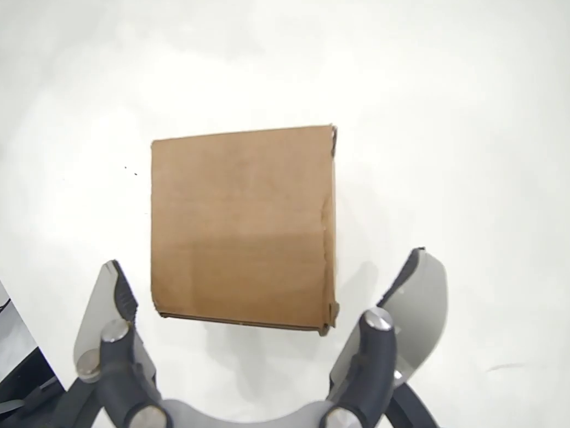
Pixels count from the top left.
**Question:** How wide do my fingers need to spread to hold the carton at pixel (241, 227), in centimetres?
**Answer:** roughly 8.0 cm

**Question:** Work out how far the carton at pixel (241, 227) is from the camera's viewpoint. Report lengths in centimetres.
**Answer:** roughly 10.8 cm

